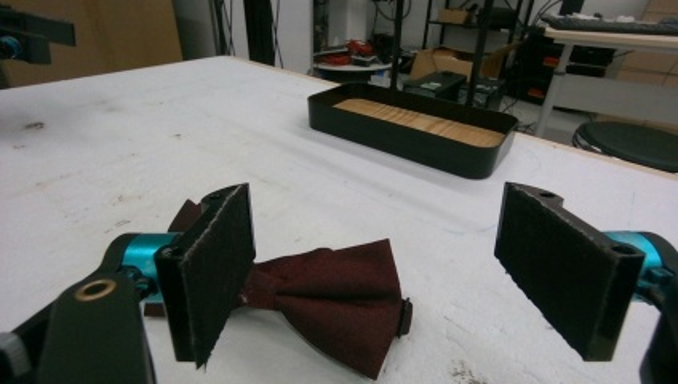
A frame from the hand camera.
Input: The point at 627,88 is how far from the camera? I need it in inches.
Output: 56.5 in
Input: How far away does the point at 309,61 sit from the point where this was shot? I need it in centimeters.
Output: 248.4 cm
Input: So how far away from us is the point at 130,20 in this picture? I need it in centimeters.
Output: 162.6 cm
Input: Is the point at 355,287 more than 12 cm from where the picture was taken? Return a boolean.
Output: True
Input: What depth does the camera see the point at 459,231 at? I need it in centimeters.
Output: 23.2 cm
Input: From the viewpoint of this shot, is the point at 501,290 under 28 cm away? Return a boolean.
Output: True
